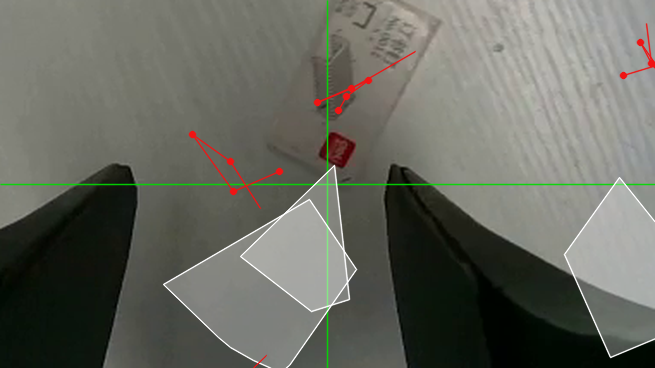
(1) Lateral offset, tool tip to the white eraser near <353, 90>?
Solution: 25 mm right
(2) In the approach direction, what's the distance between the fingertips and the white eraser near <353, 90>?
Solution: around 44 mm
